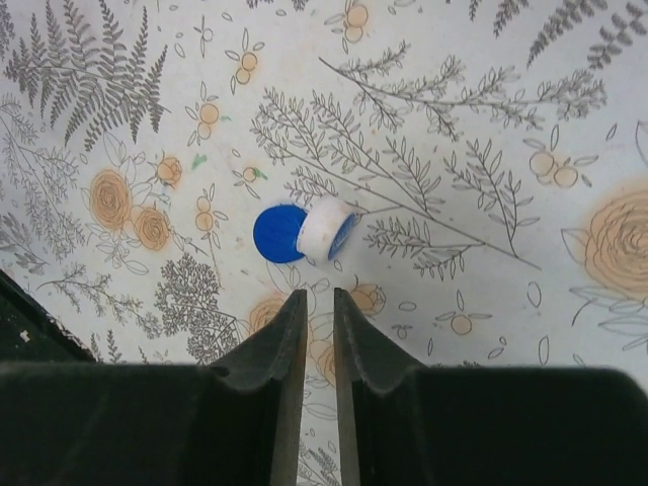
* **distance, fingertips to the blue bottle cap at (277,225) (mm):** 62
